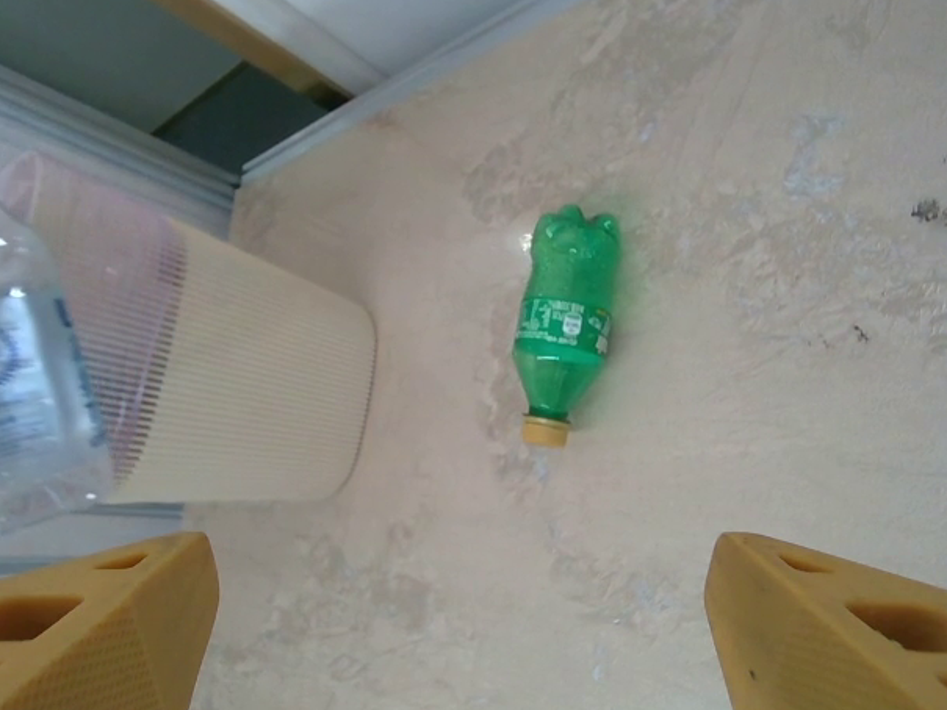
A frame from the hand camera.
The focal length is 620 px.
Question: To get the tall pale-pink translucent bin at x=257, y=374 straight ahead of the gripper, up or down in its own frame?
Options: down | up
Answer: down

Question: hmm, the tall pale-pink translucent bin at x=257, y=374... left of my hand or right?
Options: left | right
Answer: left

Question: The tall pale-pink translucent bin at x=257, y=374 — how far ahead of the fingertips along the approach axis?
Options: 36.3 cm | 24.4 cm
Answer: 36.3 cm

